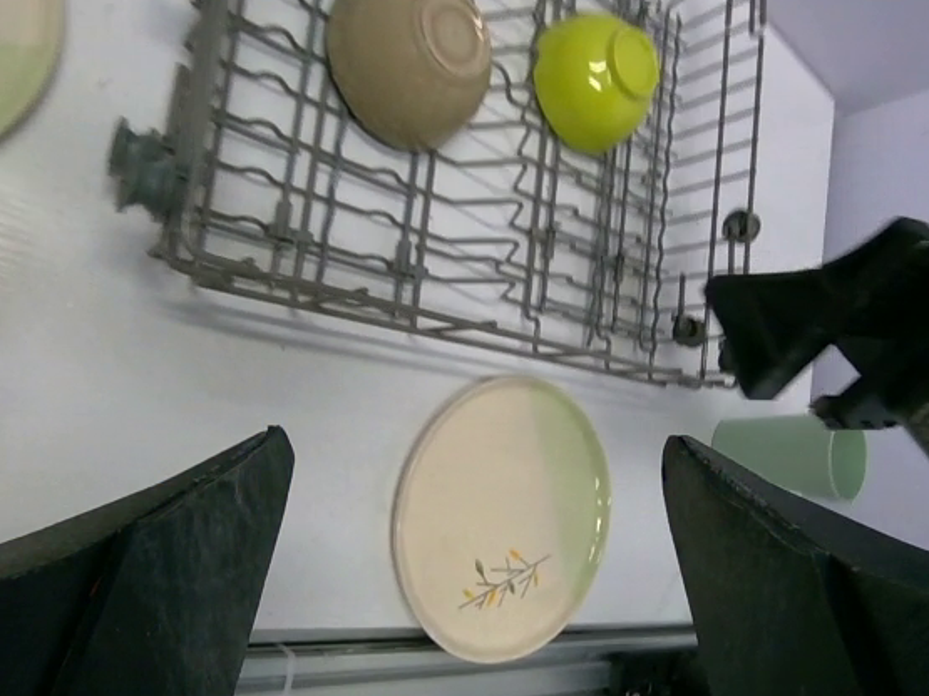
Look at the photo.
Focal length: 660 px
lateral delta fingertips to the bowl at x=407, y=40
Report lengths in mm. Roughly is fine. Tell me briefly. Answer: Just about 52 millimetres to the left.
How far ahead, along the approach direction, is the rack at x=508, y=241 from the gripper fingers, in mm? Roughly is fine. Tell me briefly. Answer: Around 308 millimetres forward.
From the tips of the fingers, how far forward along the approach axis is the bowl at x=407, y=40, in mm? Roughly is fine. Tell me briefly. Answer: Roughly 305 millimetres.
